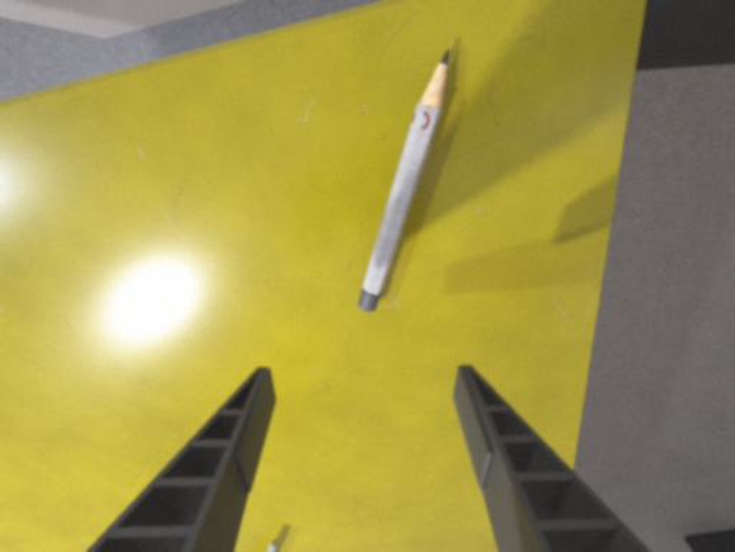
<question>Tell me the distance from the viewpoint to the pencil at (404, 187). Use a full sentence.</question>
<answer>The distance from the camera to the pencil at (404, 187) is 0.118 m.</answer>
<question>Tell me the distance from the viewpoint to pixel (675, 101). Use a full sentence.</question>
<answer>The distance from the camera to pixel (675, 101) is 0.799 m.</answer>
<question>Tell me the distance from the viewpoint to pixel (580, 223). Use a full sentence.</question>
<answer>The distance from the camera to pixel (580, 223) is 0.135 m.</answer>
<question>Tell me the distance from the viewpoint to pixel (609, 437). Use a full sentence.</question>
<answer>The distance from the camera to pixel (609, 437) is 1.423 m.</answer>
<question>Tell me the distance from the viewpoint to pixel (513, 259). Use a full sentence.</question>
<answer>The distance from the camera to pixel (513, 259) is 0.142 m.</answer>
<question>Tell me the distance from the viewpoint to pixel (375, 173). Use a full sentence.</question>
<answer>The distance from the camera to pixel (375, 173) is 0.123 m.</answer>
